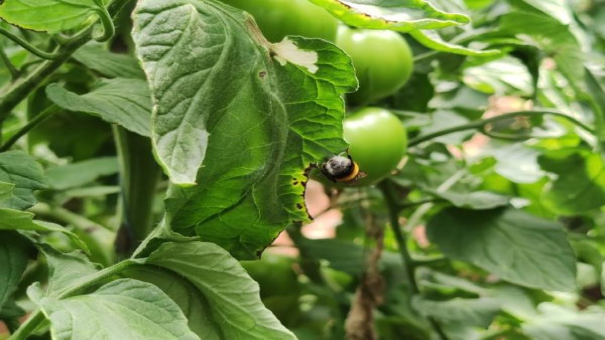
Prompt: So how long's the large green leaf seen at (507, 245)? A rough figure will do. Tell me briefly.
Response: Best guess, 5 inches.

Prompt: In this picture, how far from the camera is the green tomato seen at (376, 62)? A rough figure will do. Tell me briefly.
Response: Roughly 31 inches from the viewpoint.

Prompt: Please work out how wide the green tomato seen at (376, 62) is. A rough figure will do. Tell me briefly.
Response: 2 inches wide.

